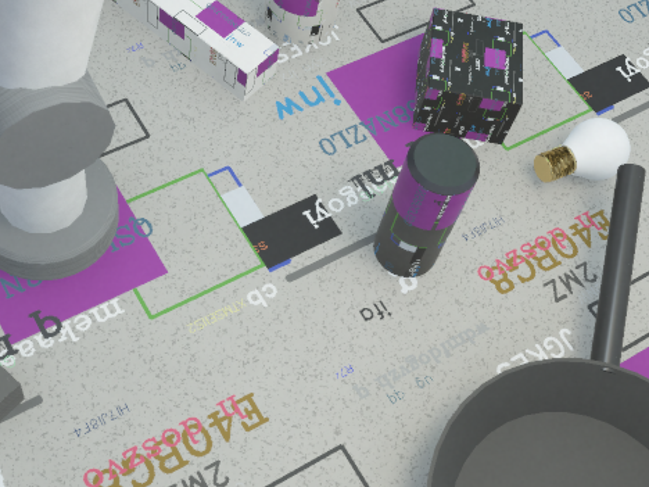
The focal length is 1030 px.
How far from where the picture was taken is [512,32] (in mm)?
898

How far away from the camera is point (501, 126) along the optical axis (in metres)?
0.889

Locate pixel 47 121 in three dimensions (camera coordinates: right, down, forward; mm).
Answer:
(-170, -75, 625)

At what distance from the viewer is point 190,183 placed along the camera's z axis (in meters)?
0.844

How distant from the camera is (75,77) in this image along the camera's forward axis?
0.631 meters

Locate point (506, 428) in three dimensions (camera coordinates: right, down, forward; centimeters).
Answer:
(13.6, 13.8, 77.7)

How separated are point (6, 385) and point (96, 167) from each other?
7.35 inches

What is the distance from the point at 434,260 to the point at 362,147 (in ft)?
0.427

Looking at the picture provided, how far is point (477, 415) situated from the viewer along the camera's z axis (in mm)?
752

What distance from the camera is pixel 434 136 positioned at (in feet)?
2.418

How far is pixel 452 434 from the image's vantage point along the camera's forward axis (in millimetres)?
733

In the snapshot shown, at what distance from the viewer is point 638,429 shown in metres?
0.785
